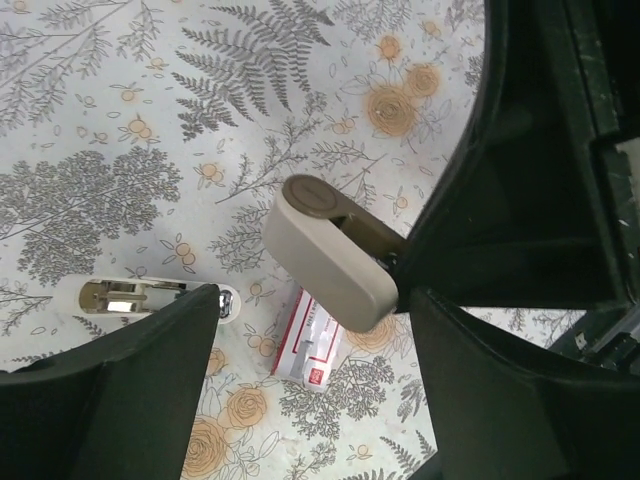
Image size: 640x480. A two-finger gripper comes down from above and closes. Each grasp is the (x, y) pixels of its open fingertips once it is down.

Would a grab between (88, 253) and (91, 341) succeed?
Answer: Yes

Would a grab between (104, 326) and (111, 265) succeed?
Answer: Yes

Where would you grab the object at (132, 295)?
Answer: [[104, 333], [115, 258]]

